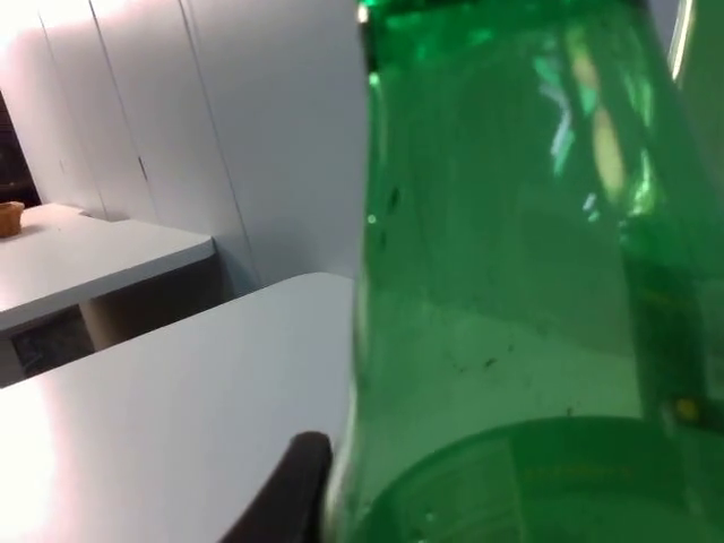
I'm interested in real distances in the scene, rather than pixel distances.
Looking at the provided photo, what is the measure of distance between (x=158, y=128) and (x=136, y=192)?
0.842 feet

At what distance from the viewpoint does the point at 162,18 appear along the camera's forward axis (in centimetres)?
94.0

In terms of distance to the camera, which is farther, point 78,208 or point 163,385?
point 78,208

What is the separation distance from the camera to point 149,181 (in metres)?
1.223

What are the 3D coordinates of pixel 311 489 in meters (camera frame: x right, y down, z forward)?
(-0.006, 0.026, 0.091)

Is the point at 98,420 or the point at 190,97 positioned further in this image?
the point at 190,97

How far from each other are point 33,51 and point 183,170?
81.9 centimetres

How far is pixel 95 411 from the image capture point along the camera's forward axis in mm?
547

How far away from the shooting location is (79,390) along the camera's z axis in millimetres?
592

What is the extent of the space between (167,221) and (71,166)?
2.074 ft

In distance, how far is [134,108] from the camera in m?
1.163

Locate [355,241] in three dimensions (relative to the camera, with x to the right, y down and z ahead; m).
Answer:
(-0.005, -0.052, 0.711)

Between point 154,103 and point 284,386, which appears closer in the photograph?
point 284,386

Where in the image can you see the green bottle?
(509, 283)

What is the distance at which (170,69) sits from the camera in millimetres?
976

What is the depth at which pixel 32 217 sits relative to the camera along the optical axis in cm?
176.9

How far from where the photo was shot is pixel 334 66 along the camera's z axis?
640 millimetres

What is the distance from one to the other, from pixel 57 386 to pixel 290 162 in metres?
0.338
